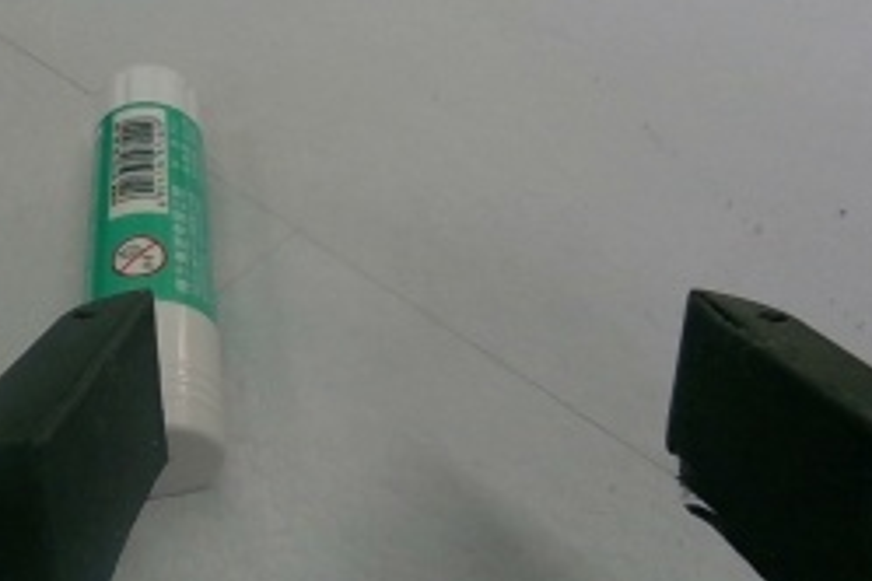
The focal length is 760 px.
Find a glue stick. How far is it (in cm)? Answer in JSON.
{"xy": [152, 218], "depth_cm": 14.4}
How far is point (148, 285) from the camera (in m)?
0.134
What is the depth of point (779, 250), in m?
0.172
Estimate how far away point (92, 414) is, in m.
0.075
